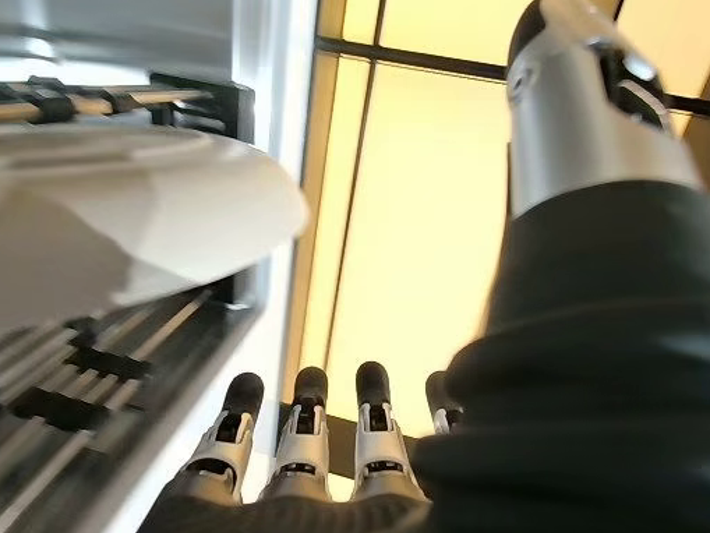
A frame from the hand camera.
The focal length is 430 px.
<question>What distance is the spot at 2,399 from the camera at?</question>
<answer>The depth is 0.22 m.</answer>
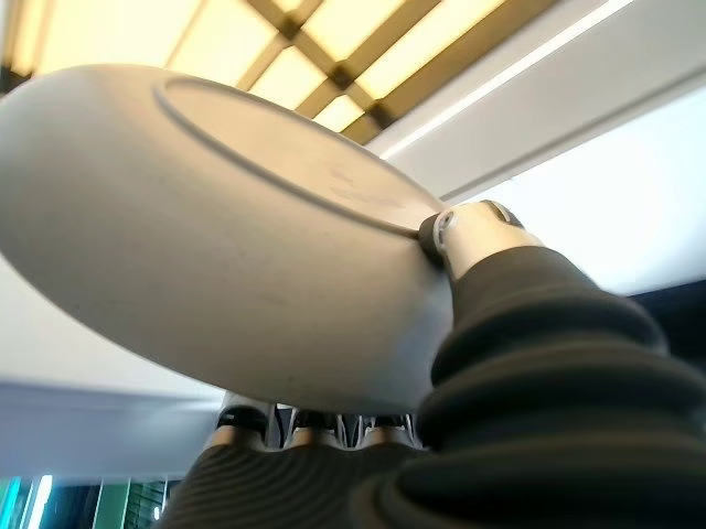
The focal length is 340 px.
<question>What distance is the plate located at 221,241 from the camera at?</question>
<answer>The depth is 0.08 m.</answer>
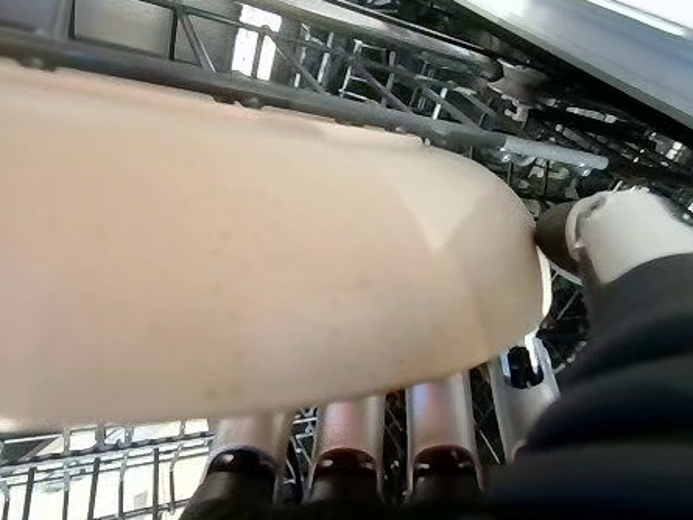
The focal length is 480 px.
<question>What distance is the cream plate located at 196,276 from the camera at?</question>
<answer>The depth is 0.07 m.</answer>
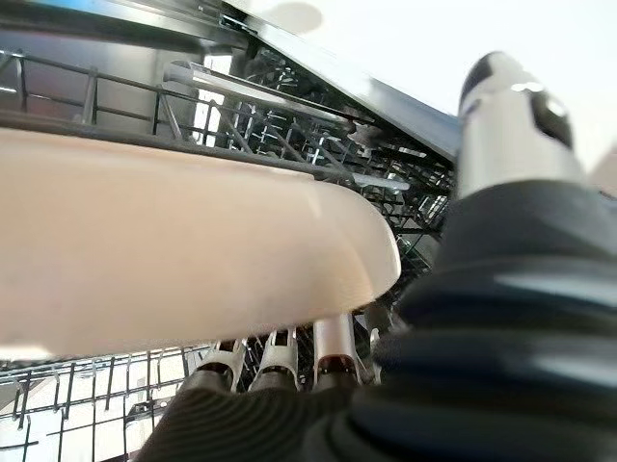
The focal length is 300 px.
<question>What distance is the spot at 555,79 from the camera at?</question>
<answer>The depth is 0.11 m.</answer>
